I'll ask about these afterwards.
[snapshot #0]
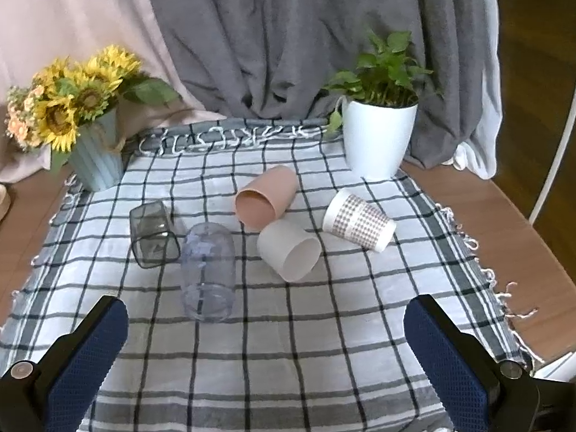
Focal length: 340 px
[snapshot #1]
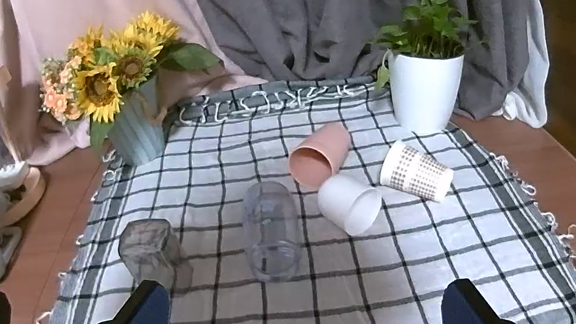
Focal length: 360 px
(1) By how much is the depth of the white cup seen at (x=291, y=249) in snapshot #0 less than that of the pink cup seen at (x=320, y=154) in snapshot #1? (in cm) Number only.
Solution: 15.4
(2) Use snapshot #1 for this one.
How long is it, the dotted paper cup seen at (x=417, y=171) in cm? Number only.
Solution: 10.0
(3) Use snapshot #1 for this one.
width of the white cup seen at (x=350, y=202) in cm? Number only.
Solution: 8.3
